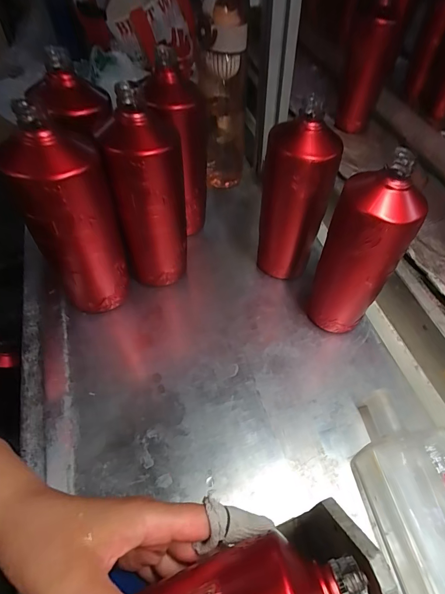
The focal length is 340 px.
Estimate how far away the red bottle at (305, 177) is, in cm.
43.9
